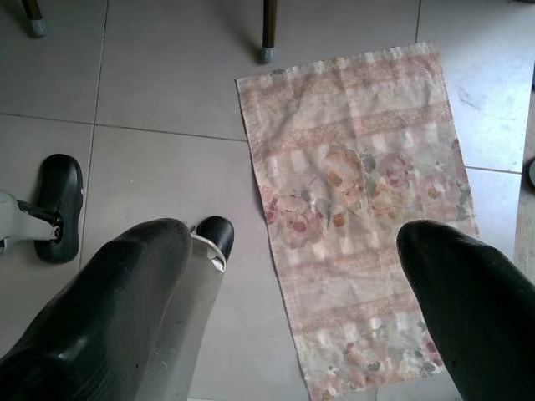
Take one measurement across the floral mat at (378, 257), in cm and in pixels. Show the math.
Physical size ~ 63.2 cm
Edge pixels: (335, 58), (405, 380)
Apparent size = sqrt((405 - 335)**2 + (380 - 58)**2) = 330 px
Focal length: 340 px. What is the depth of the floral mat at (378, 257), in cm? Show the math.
Distance from the camera = focal length * physical size / apparent size = 340 * 63.2 / 330 = 65.1 cm
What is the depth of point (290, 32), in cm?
63.3
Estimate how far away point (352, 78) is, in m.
0.639
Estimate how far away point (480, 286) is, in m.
0.066
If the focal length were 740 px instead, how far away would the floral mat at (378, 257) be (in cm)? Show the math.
Distance from the camera = focal length * physical size / apparent size = 740 * 63.2 / 330 = 141.7 cm
